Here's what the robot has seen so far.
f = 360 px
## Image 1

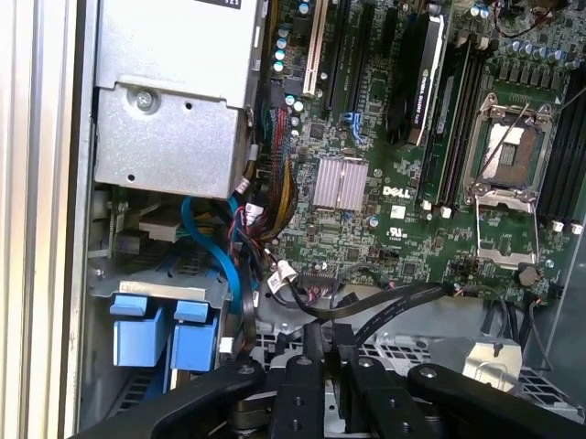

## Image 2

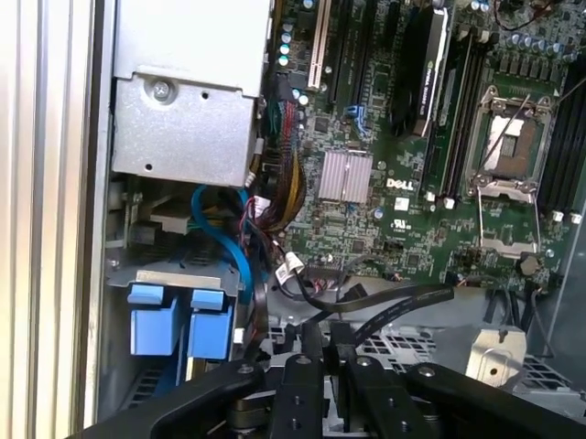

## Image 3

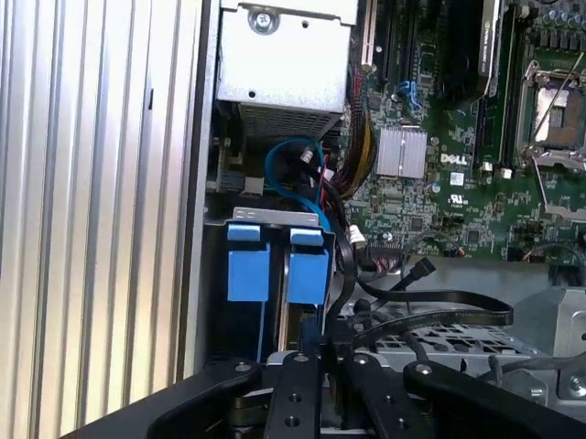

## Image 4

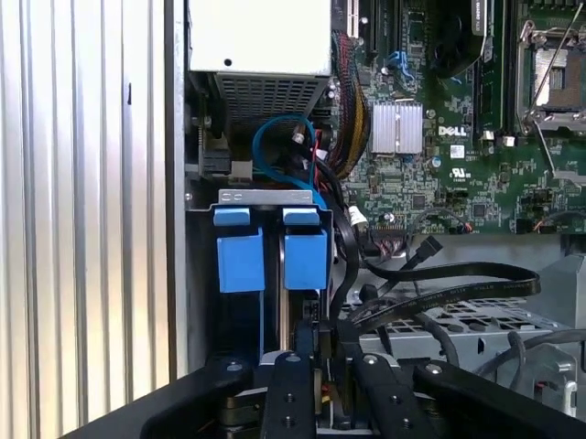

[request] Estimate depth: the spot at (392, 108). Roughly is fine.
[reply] About 0.30 m
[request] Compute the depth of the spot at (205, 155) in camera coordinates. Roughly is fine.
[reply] About 0.18 m
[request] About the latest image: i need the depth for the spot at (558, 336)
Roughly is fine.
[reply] About 0.22 m
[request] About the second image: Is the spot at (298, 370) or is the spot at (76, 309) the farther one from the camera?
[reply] The spot at (76, 309)
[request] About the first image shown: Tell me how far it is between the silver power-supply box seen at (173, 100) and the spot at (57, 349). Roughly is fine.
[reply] About 0.13 m
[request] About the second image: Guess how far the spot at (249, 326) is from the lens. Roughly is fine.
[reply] About 0.25 m
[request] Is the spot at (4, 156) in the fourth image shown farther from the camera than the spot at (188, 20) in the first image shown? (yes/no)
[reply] Yes
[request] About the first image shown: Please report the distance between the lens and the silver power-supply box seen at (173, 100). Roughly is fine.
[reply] About 0.16 m
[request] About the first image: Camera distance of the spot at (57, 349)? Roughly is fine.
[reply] About 0.17 m
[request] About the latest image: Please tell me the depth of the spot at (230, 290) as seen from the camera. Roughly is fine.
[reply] About 0.17 m
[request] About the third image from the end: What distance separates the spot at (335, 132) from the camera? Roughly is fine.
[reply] About 0.32 m
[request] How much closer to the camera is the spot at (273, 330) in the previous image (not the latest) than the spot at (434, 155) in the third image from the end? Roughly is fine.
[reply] 0.11 m
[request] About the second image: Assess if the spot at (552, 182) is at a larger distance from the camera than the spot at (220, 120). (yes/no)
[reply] Yes
